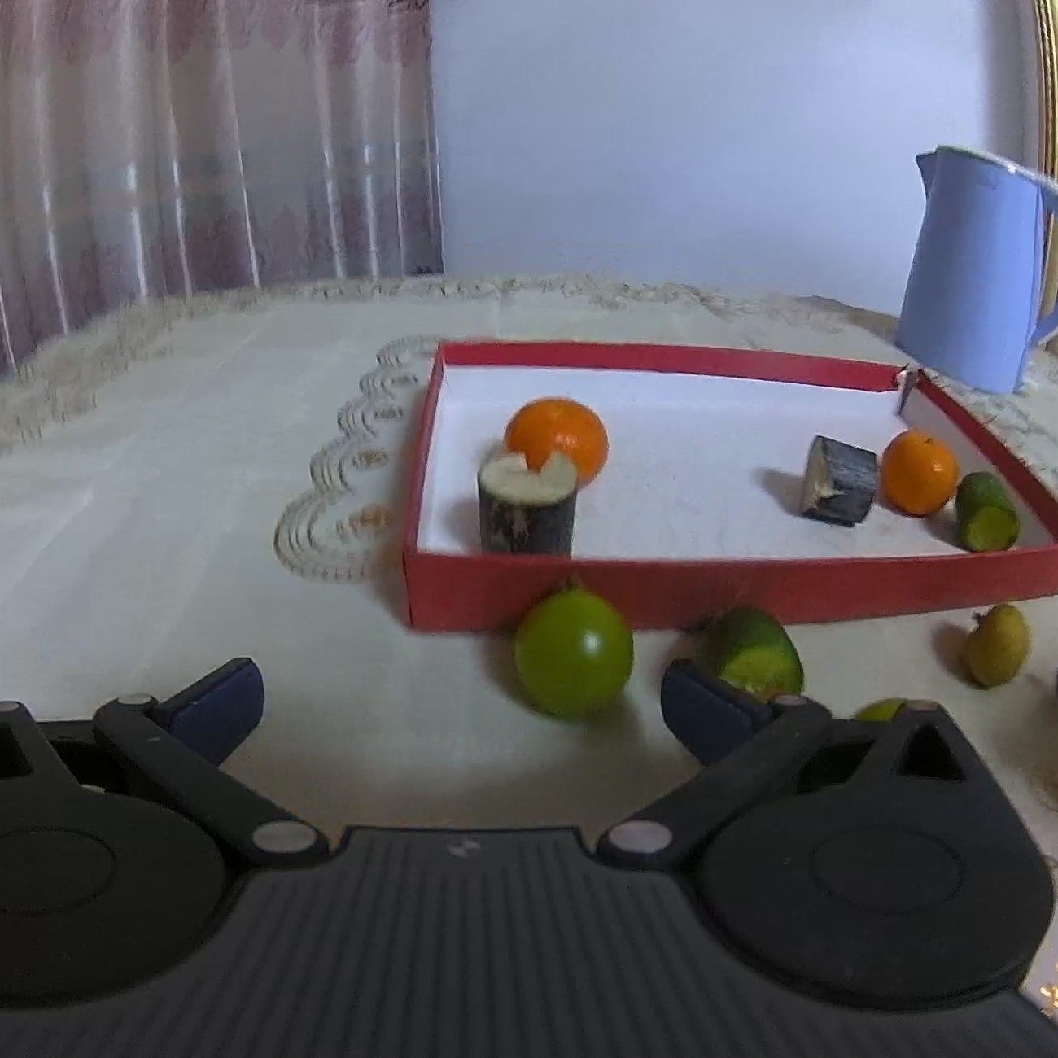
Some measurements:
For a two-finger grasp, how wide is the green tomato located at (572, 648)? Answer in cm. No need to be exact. 3
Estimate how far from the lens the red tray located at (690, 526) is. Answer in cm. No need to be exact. 23
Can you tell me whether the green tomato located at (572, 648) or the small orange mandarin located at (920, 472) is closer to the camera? green tomato
